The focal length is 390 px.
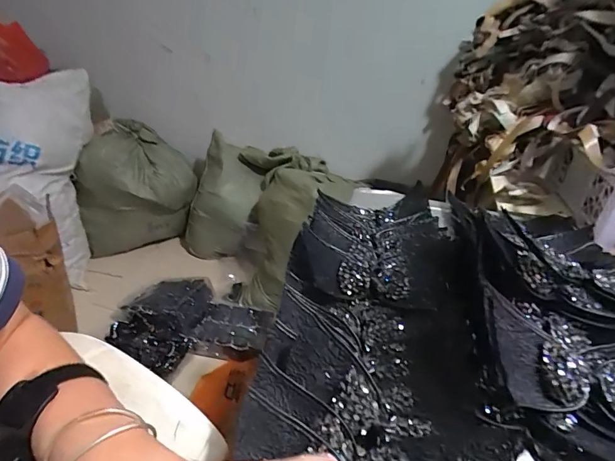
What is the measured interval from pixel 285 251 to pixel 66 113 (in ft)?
2.923

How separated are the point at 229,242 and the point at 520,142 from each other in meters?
1.127

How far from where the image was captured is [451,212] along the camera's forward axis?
735 millimetres

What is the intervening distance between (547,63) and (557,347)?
2.605 feet

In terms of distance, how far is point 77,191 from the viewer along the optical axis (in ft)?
4.941

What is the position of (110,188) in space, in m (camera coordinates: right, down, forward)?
(-0.768, -0.165, 1.518)

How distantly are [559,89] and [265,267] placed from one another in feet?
3.390

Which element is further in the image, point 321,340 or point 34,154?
point 34,154

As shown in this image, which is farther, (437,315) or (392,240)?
(392,240)

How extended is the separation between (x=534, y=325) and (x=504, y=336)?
0.048 meters

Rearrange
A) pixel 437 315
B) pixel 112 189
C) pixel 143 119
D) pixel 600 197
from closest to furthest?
pixel 437 315, pixel 600 197, pixel 112 189, pixel 143 119

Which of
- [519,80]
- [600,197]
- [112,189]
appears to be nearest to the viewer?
[600,197]

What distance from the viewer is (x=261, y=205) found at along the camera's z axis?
1.464 metres

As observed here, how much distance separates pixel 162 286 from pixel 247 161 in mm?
612

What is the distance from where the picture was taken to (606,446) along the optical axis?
13.24 inches

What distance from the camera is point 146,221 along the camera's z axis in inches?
63.31

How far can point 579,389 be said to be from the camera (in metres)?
0.358

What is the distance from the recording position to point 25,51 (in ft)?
4.474

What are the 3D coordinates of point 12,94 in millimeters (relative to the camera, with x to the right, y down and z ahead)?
(-940, -434, 1244)

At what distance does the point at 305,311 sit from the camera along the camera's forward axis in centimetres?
42.2

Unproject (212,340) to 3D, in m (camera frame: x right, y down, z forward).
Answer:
(-0.301, 0.351, 1.238)

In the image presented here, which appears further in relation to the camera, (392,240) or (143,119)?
(143,119)

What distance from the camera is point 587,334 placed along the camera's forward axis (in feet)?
1.333
